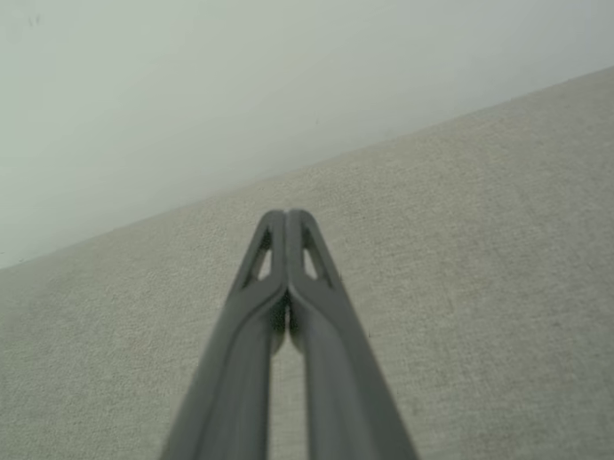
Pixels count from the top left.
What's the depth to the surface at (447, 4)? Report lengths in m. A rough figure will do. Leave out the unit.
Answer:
0.53
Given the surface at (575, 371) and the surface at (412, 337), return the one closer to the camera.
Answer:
surface at (575, 371)
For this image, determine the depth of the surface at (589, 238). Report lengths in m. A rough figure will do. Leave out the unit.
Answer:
0.26
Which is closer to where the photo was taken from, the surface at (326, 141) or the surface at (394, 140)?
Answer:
surface at (394, 140)
